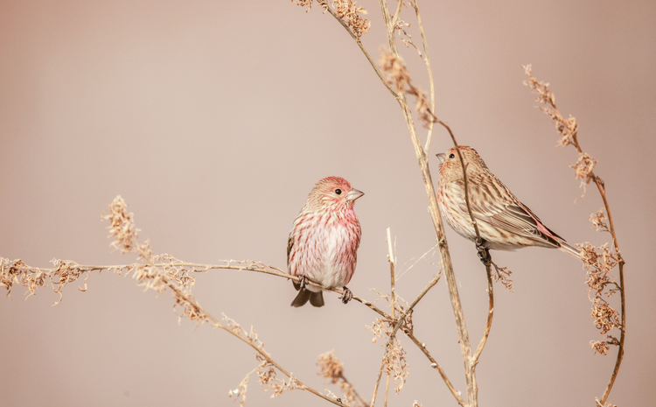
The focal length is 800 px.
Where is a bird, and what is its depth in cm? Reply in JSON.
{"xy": [490, 207], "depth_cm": 64.5}
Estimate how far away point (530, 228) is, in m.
0.61
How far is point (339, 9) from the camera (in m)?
0.45
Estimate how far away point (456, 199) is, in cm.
63.4
